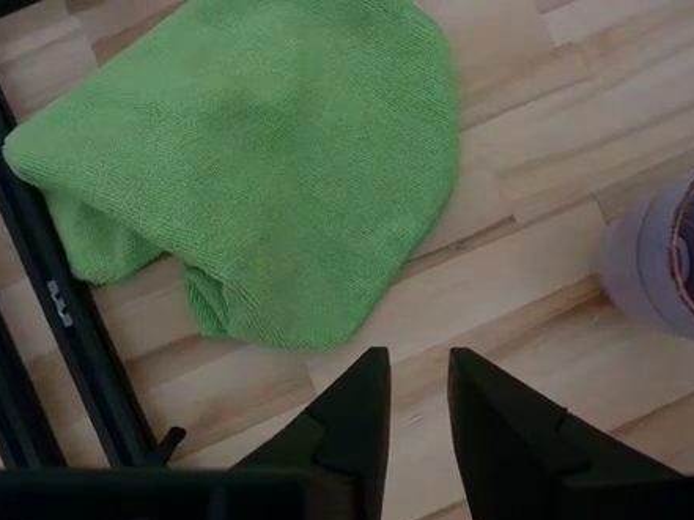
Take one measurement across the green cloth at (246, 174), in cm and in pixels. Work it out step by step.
Physical span: about 24.3 cm
Edge pixels: (18, 174), (455, 174)
Span in pixels = 455 - 18 = 437 px
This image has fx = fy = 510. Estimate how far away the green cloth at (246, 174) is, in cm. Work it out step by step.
Distance = focal length * physical span / span in pixels = 510 * 24.3 / 437 = 28.4 cm
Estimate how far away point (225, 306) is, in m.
0.277
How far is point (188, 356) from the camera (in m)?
0.310
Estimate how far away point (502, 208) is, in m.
0.318
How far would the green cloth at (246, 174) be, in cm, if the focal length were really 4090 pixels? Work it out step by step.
Distance = focal length * physical span / span in pixels = 4090 * 24.3 / 437 = 227.4 cm
